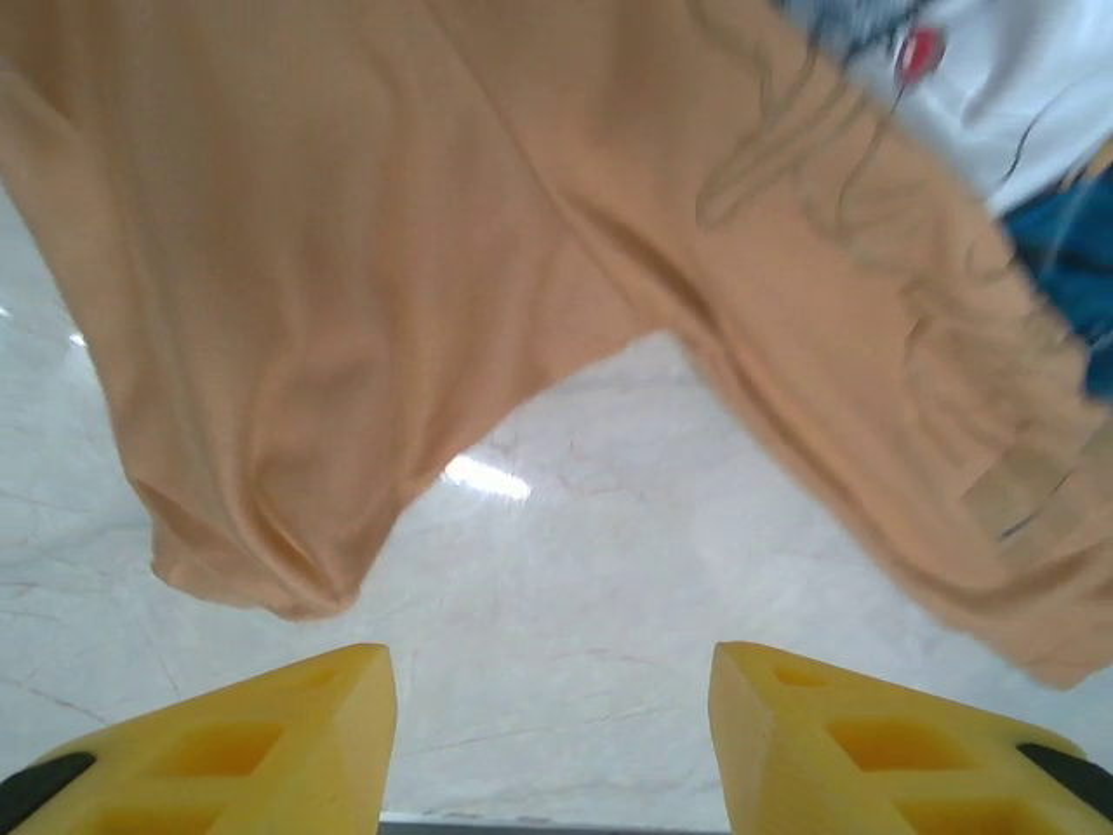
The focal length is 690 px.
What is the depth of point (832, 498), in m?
0.242
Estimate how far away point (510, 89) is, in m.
0.140
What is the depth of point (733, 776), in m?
0.083
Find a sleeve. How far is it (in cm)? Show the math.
Position in the image: (261, 489)
Edge pixels: (95, 362), (479, 92)
Size in the image = √((479 - 95)² + (362 - 92)²) = 469 px
Real size ≈ 9.7 cm
Distance = focal length × real size / size in the image = 690 × 9.7 / 469 = 14.3 cm
